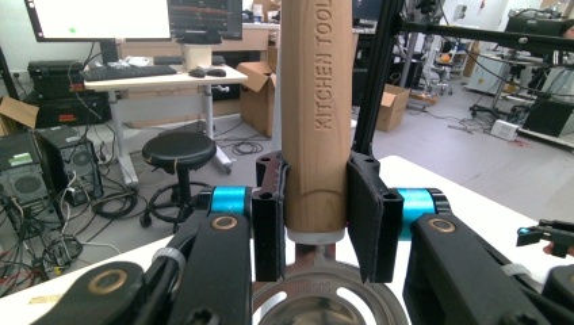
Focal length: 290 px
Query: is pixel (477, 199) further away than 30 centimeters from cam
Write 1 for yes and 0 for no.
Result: 1
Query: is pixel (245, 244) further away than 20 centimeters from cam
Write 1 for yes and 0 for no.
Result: 0
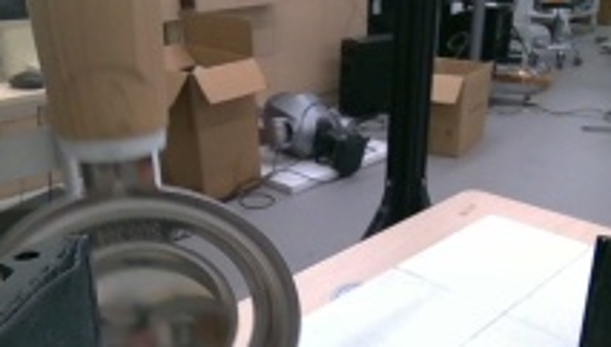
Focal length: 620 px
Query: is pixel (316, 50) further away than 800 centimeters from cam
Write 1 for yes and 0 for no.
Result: 0
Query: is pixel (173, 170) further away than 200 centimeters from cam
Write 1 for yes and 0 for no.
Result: 1
